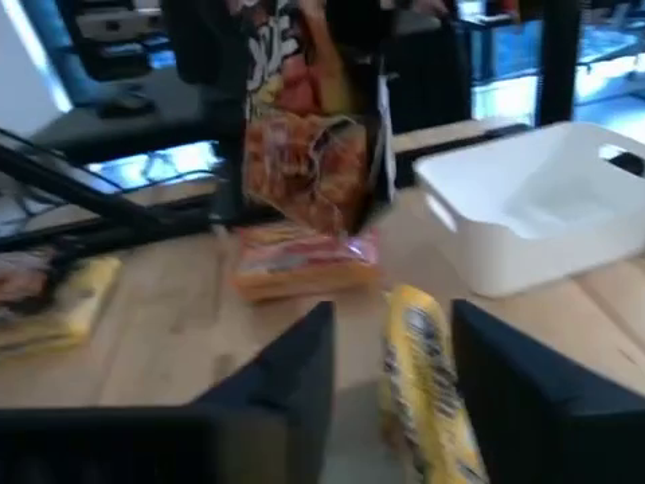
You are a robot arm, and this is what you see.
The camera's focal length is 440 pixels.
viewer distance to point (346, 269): 38.8 cm
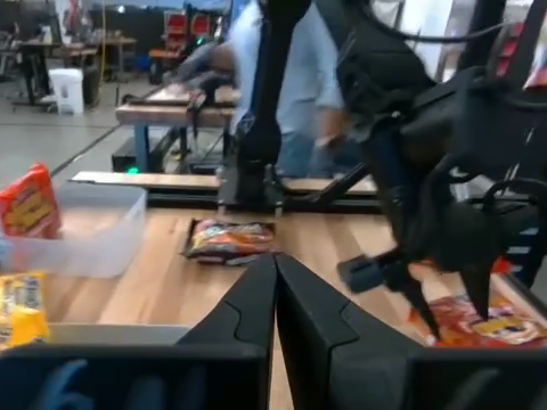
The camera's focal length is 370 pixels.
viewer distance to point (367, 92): 33.8 cm
